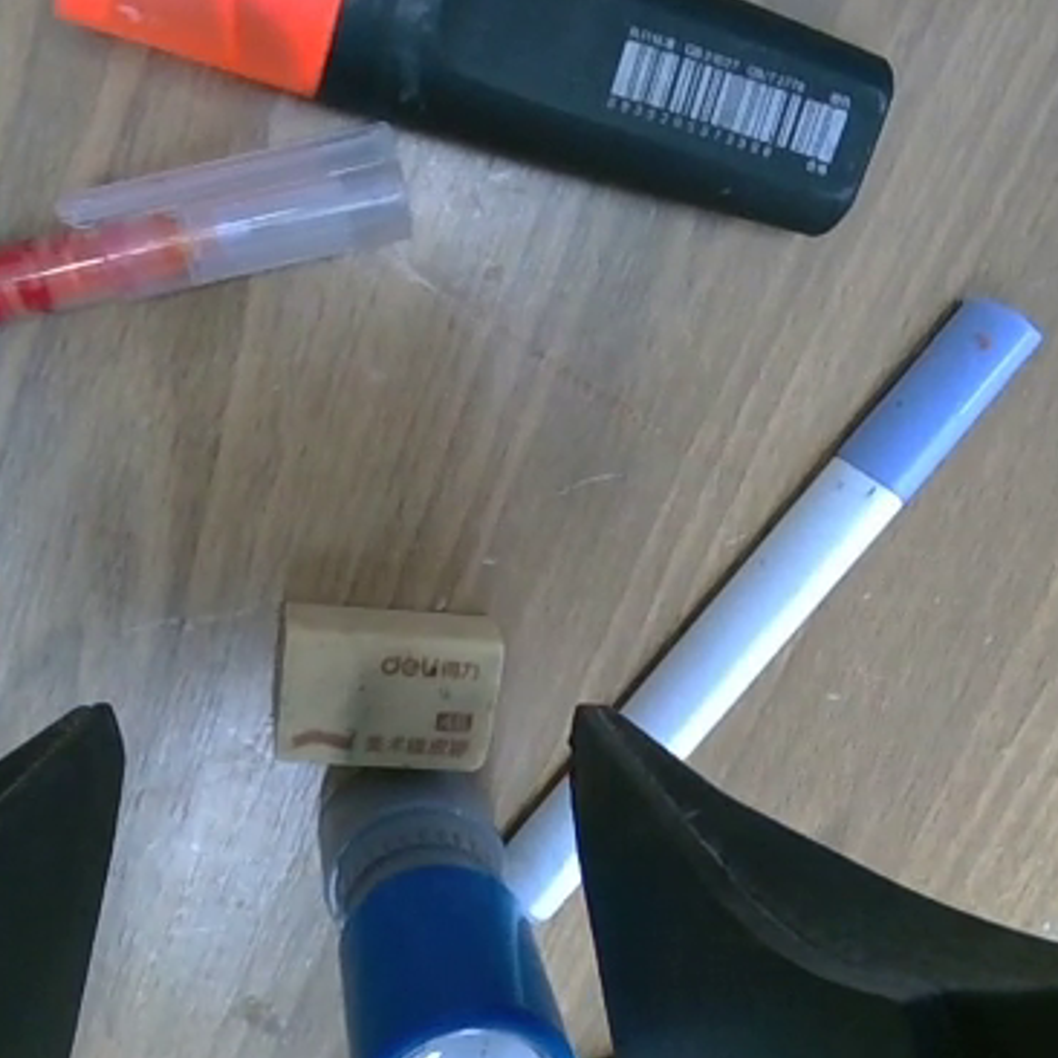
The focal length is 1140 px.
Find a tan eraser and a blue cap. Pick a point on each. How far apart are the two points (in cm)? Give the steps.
Tan eraser: pixel (383, 689), depth ≈ 16.9 cm
Blue cap: pixel (987, 342), depth ≈ 16.4 cm
Gap in the image plane ≈ 10.1 cm
Depth gap = 16.9 − 16.4 = 0.5 cm
Straight-line distance = √(gap in the image plane² + depth gap²) = √(10.1² + 0.5²) = 10.1 cm
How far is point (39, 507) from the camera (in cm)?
16.5
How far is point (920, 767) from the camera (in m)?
0.198
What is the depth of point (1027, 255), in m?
0.169
